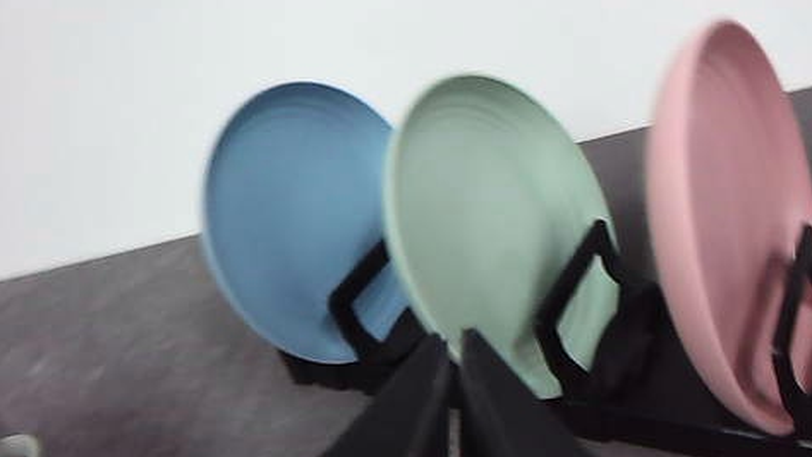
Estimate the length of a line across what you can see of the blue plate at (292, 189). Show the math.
True span ~ 18.7 cm
Edge pixels: (266, 339), (318, 84)
Span in the image = sqrt((318 - 266)**2 + (339 - 84)**2) = 260 px
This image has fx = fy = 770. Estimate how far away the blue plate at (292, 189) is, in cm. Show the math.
Distance from the camera = focal length * true span / span in the image = 770 * 18.7 / 260 = 55.4 cm
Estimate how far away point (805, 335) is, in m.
0.419
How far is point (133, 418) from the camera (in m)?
0.592
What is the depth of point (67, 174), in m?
0.864
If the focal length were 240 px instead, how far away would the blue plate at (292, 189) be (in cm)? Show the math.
Distance from the camera = focal length * true span / span in the image = 240 * 18.7 / 260 = 17.3 cm
